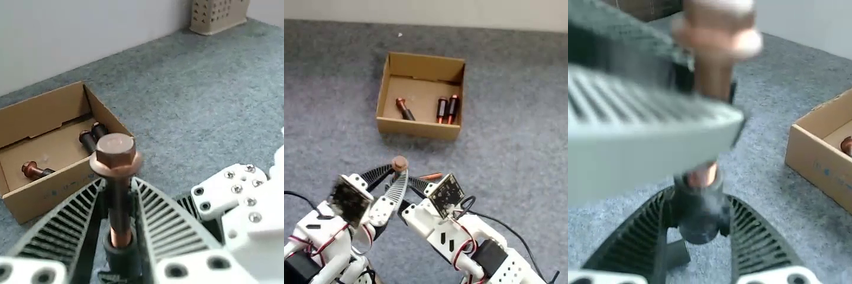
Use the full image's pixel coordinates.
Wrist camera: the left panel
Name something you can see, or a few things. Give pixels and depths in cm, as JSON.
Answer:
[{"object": "black sleeve", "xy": [118, 256], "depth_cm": 13.2}, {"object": "copper bolt", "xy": [116, 163], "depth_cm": 9.9}, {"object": "cardboard box", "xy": [51, 196], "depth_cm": 28.2}]

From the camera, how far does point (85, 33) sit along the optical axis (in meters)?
0.508

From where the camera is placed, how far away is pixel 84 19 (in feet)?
1.612

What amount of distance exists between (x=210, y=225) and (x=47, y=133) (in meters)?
0.295

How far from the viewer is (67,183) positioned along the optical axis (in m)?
0.286

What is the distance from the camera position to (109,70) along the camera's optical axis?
50.7cm

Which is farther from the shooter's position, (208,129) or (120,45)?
(120,45)

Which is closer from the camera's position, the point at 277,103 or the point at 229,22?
the point at 277,103

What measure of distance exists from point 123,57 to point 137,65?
0.148ft

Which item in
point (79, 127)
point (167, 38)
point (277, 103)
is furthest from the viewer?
point (167, 38)

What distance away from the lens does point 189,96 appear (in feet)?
1.444

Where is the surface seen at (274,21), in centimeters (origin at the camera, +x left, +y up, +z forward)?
(-38.1, 34.6, 79.0)

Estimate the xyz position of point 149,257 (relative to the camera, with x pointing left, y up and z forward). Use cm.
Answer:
(-0.2, -3.4, 7.8)

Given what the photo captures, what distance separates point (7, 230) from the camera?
0.272 meters

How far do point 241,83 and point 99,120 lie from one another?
0.825 ft

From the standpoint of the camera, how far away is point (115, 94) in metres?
0.447

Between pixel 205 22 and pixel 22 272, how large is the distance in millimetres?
657

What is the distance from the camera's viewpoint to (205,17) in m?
0.615
